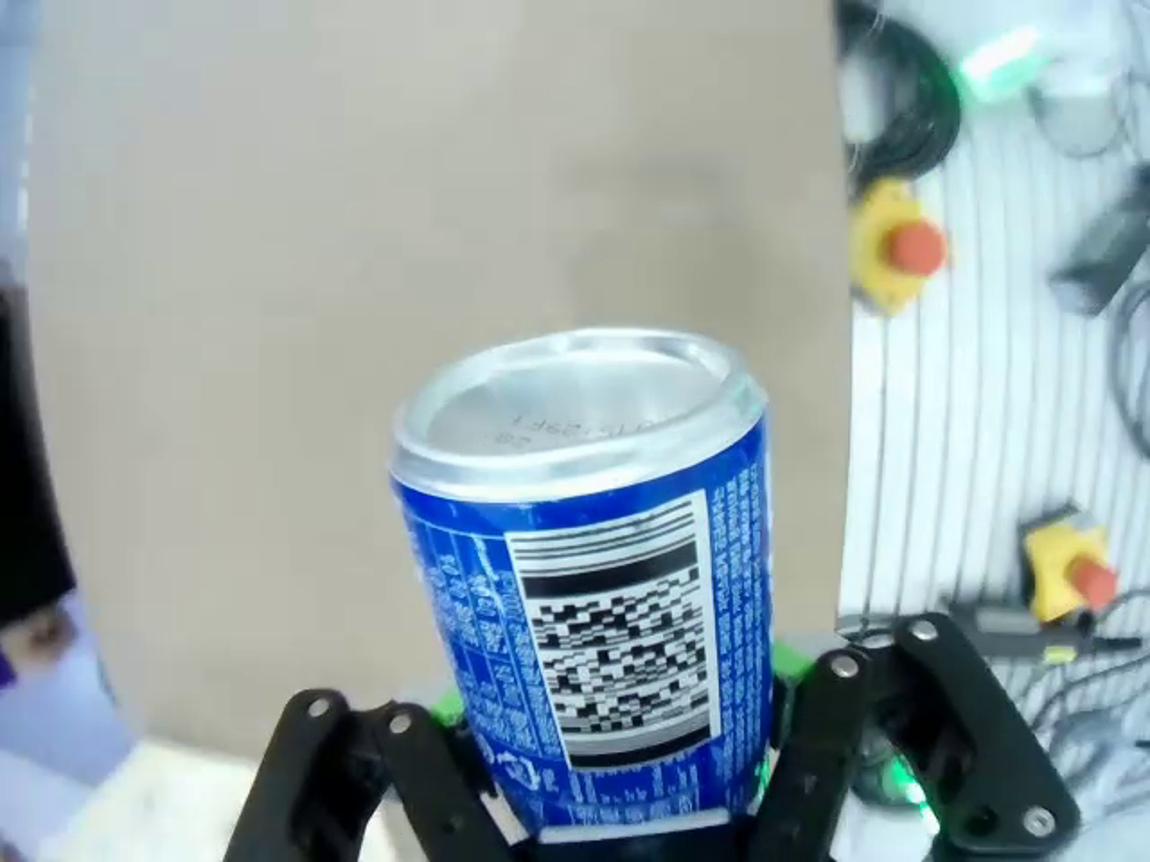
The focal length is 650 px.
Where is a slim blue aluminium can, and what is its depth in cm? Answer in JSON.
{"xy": [581, 474], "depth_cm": 7.9}
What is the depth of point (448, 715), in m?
0.110
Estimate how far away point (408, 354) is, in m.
0.364
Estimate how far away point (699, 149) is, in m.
0.325
